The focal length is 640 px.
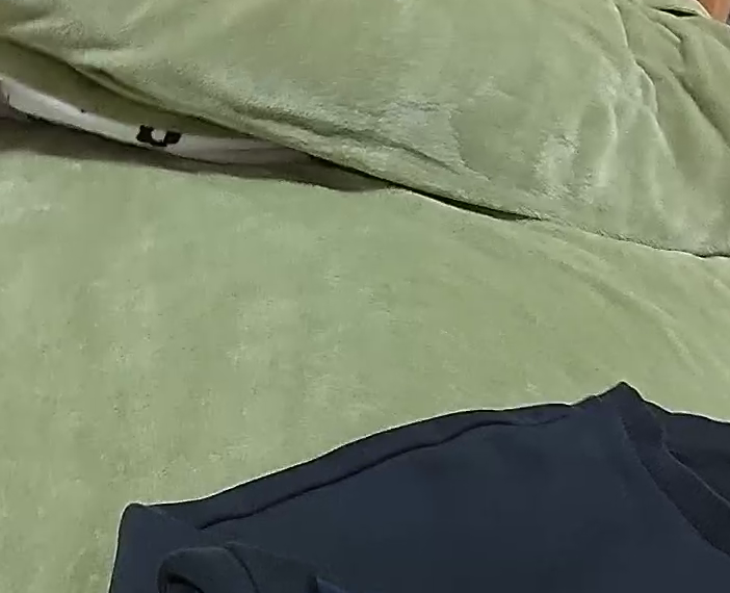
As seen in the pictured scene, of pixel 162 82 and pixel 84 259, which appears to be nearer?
pixel 84 259

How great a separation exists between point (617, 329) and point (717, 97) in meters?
0.263

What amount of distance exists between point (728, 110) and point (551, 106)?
16.3cm

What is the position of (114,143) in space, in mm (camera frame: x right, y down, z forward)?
(-163, -110, 403)

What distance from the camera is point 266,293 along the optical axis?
0.292m

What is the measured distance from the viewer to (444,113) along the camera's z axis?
0.384 meters

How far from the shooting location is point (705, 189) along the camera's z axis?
0.419 metres

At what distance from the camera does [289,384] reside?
0.813 ft

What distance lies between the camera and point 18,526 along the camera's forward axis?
0.174 metres

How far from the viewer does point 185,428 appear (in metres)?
0.221

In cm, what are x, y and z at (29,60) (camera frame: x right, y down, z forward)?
(-19.9, -15.9, 34.4)

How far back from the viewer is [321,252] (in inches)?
12.79

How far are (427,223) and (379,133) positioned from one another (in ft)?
0.204

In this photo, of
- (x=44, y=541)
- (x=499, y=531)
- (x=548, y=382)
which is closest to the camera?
(x=44, y=541)

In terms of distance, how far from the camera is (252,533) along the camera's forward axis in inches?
7.24

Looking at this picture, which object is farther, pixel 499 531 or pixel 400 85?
pixel 400 85

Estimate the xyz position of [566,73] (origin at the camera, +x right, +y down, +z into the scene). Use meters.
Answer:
(0.142, -0.162, 0.419)

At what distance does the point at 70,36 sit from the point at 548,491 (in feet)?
1.128

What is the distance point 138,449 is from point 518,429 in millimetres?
140

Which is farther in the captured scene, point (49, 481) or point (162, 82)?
point (162, 82)

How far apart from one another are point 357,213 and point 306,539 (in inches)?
8.45

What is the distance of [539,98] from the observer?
0.405 meters

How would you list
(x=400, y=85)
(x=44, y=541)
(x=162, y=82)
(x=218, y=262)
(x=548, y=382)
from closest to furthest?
(x=44, y=541) < (x=548, y=382) < (x=218, y=262) < (x=162, y=82) < (x=400, y=85)
